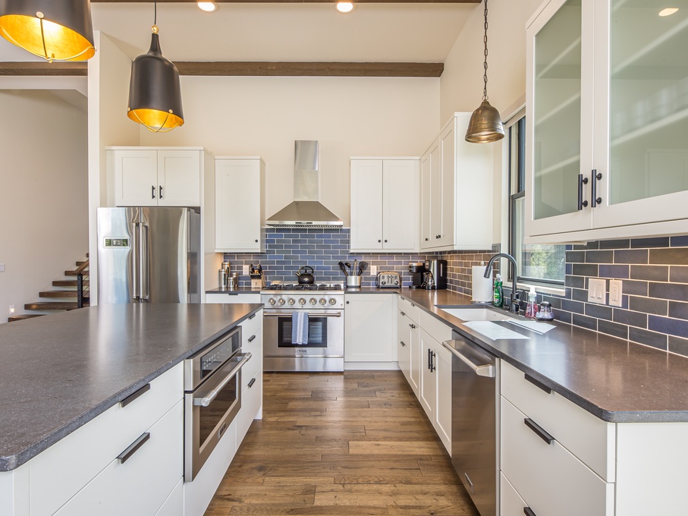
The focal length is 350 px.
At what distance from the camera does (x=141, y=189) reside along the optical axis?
12.2 feet

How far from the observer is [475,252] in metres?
3.27

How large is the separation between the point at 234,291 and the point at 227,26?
2709 mm

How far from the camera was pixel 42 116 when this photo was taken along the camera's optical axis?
215 inches

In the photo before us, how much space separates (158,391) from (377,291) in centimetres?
288

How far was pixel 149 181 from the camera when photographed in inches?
147

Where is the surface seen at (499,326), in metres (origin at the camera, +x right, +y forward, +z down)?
(0.81, 1.86, 0.36)

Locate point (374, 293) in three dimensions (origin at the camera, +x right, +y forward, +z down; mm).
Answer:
(324, 3835, 383)

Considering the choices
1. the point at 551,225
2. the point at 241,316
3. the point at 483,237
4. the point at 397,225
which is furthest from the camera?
the point at 397,225

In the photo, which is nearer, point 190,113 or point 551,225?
point 551,225

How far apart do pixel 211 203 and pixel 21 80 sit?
300 centimetres

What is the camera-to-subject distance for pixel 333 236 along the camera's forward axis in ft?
14.4

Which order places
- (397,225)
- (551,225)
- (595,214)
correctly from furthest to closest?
1. (397,225)
2. (551,225)
3. (595,214)

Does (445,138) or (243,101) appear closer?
(445,138)

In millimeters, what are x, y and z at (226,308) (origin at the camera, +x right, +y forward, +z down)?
(-788, 2327, 337)

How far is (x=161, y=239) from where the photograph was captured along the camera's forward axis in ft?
11.3

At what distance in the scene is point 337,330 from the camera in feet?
12.5

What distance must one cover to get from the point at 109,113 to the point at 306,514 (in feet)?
13.6

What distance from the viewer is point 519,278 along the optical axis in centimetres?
265

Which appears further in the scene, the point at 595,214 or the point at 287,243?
the point at 287,243

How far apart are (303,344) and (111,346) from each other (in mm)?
2564

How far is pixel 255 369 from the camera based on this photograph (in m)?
2.47

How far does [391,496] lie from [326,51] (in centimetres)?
419
